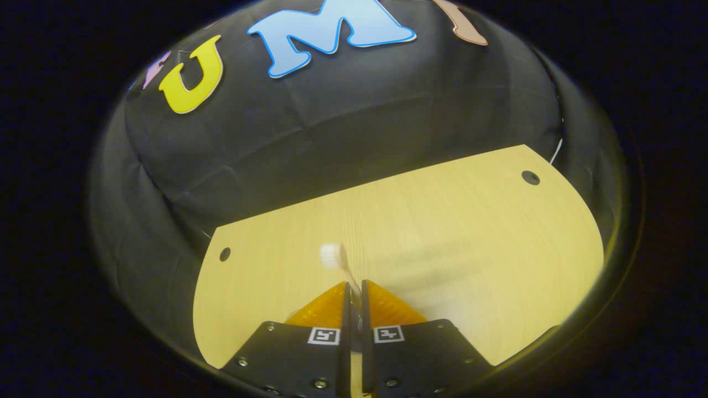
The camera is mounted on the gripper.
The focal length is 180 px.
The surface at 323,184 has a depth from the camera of 52.2 cm.
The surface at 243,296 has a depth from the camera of 30.8 cm.
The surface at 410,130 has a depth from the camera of 38.7 cm.
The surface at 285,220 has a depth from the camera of 44.5 cm.
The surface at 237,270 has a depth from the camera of 37.1 cm.
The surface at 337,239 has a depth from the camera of 35.2 cm.
